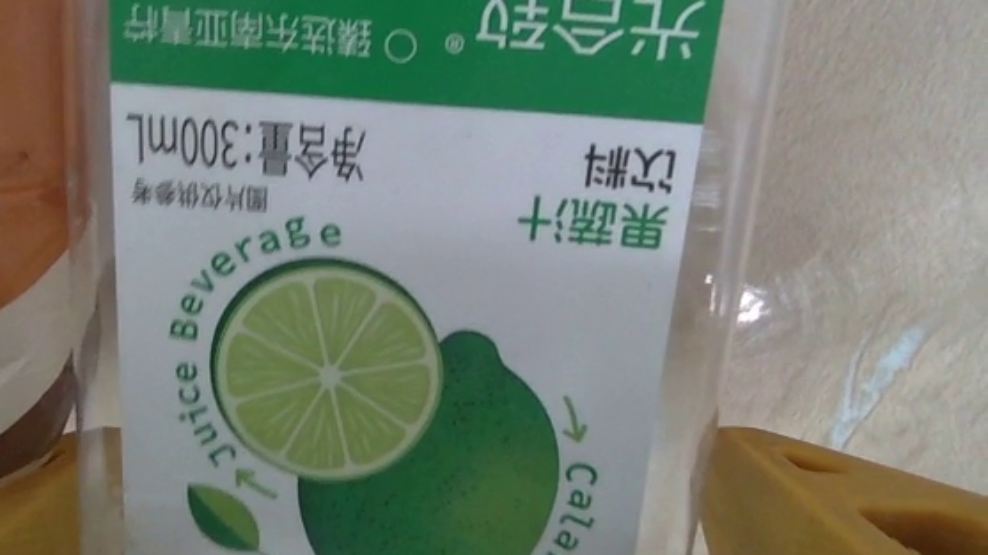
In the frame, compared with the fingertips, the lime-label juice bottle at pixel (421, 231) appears higher.
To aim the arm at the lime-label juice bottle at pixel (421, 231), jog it 0.0 in to the left and 1.7 in up.
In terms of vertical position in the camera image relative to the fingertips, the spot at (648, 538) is further down.
